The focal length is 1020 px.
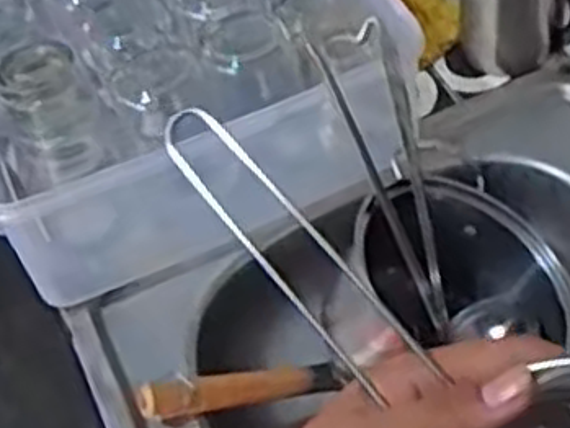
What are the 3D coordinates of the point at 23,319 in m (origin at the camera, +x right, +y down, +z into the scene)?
(-0.489, 0.198, 1.950)

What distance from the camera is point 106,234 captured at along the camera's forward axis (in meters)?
0.86

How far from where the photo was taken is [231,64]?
80.1 cm

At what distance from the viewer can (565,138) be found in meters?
0.90

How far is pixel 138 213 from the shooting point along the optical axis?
0.84 m

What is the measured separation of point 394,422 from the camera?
33.9cm

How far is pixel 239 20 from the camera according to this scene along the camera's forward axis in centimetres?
85.0

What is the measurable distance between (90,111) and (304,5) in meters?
0.22

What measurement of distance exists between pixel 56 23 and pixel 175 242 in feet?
0.77

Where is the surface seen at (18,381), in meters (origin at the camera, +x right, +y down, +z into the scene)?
(-0.499, 0.315, 1.956)

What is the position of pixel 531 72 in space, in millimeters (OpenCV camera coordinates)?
(232, -133, 948)

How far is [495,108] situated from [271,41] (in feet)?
0.78

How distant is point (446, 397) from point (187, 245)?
522 mm

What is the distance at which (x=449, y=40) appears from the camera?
3.259 feet

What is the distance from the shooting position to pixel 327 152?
85.6 centimetres

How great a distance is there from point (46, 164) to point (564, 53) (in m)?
0.48

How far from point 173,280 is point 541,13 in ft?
1.33

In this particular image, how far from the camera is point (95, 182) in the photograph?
740mm
